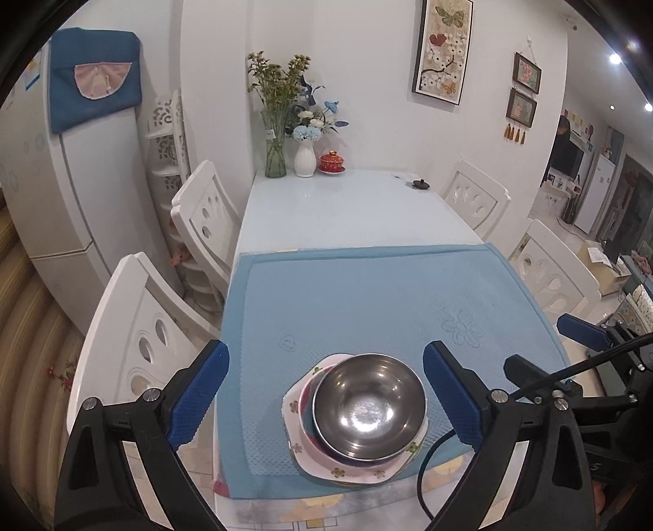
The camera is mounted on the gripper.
Operator: which is deeper point [178, 326] or point [258, 126]
Answer in a sentence.
Robot: Between point [258, 126] and point [178, 326], the one that lies farther from the camera is point [258, 126].
Operator: Which sits in front relative to the camera, the white desk near [347, 208] or point [527, 193]? Answer in a sentence.
Robot: Of the white desk near [347, 208] and point [527, 193], the shallower in depth is the white desk near [347, 208].
Operator: How much distance separates the camera from point [297, 95]? Answer in a sentence.
Robot: Point [297, 95] sits 0.792 m from the camera.
